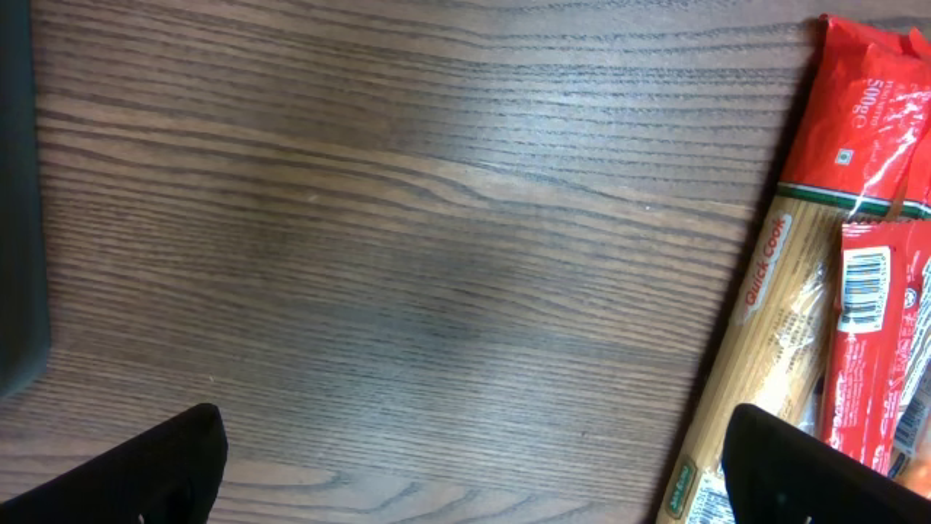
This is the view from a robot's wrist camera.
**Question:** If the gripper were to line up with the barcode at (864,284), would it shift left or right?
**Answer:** right

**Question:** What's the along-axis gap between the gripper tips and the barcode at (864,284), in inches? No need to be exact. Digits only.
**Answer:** 3

